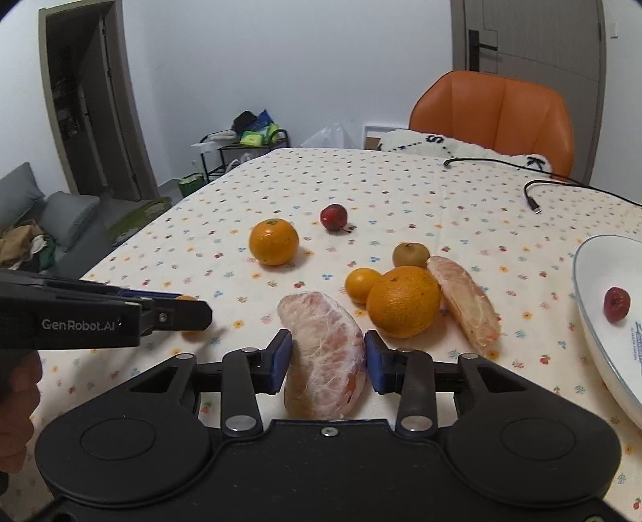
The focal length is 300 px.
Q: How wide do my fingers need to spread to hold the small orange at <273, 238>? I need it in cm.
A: around 3.9cm
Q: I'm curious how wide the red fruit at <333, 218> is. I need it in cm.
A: around 2.5cm
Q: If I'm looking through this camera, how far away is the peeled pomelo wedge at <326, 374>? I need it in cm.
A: around 12.2cm
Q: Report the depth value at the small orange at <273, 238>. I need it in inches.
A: around 8.9in
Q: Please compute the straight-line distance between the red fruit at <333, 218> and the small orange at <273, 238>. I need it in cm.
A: around 6.4cm
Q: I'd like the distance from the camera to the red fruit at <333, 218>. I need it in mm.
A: around 266mm
